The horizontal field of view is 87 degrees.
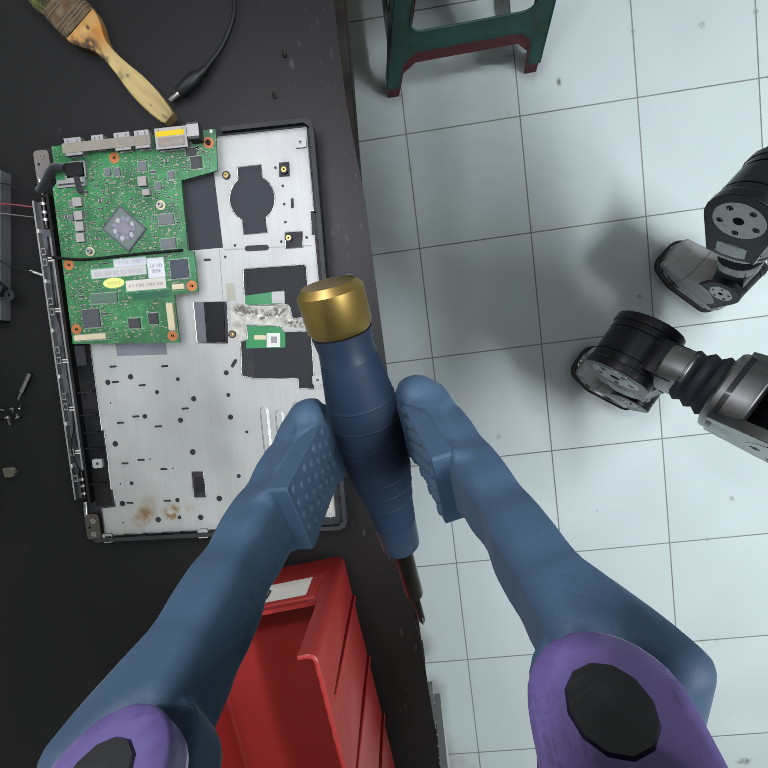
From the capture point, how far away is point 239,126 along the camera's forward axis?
1.060 ft

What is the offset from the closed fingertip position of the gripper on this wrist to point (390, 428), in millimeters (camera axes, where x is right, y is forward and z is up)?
(7, -15, 1)

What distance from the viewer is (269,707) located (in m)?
0.378

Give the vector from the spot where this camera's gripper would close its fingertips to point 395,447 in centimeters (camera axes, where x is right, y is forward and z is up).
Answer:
(0.8, -1.2, -0.6)

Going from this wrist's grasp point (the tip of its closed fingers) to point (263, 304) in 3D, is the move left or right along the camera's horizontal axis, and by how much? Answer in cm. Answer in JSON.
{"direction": "left", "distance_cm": 9.7}

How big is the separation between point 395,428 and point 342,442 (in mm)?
17

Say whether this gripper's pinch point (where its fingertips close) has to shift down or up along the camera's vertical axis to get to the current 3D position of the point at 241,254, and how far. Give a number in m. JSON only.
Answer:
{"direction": "up", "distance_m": 0.122}

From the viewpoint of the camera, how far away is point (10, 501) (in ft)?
1.235

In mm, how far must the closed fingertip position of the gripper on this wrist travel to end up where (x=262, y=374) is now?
232

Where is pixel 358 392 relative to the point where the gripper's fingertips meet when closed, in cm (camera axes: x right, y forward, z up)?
(-0.3, -2.2, 1.2)

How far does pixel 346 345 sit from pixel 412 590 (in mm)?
107

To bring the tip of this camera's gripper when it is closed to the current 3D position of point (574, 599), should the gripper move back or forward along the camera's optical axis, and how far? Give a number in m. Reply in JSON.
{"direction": "back", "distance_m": 0.076}

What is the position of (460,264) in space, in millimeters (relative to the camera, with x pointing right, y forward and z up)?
(204, 1067, 318)

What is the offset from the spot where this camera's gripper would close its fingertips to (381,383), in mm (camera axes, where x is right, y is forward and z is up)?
(4, -19, 14)

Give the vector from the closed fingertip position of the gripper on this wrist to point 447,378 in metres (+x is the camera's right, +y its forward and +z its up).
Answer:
(0.178, 0.959, 0.029)

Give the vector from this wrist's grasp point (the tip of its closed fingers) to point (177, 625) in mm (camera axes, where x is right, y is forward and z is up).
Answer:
(-32, -63, -29)

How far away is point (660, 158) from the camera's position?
1.020 metres

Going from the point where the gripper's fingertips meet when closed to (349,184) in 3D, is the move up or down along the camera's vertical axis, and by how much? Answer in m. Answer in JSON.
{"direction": "up", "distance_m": 0.182}

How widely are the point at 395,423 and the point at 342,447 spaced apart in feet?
0.059

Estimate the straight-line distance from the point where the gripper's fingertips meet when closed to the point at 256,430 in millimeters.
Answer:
239
